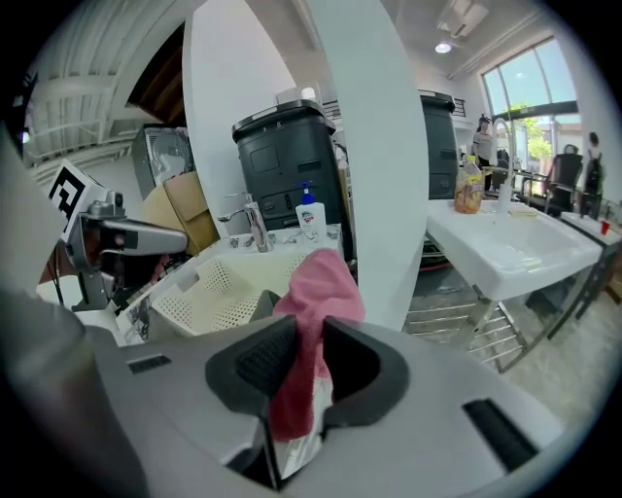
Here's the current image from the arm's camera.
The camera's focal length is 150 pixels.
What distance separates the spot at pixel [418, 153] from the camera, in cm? 27.6
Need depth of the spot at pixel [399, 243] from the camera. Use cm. 39.9
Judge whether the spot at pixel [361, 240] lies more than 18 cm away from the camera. Yep
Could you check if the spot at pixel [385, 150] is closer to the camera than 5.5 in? Nope
